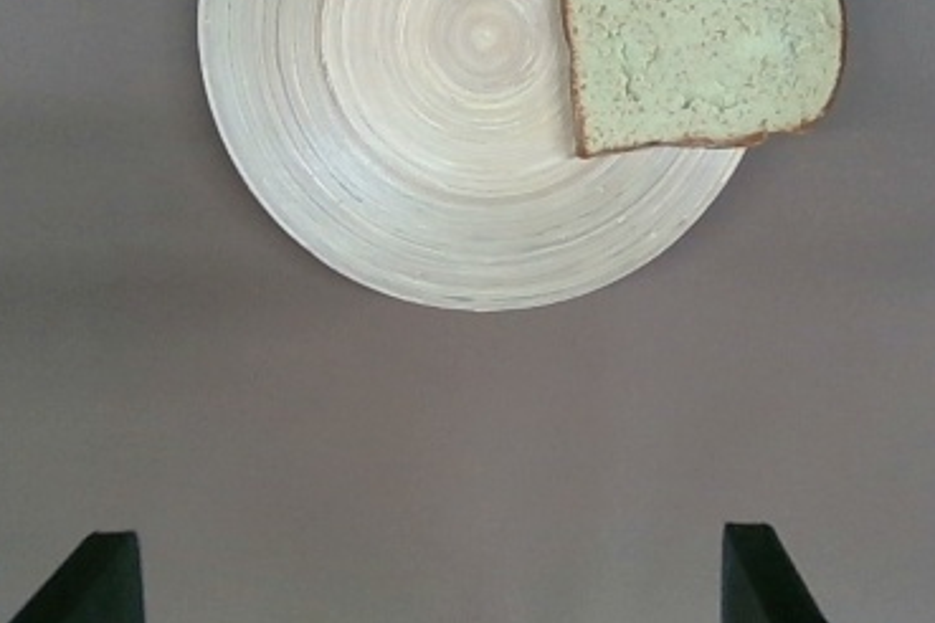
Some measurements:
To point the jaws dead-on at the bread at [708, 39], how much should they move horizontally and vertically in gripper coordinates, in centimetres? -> You'd move 11.7 centimetres to the right and 10.2 centimetres up.
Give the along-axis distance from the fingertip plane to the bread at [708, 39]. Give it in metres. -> Around 0.351 metres forward.
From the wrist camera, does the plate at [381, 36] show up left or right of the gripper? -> Left, that's it.
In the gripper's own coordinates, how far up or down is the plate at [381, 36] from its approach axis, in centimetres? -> The up/down move of the end effector in its own frame that lines it up with the plate at [381, 36] is 10.5 centimetres up.
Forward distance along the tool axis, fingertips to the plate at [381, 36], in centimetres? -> I'd say 38.7 centimetres.
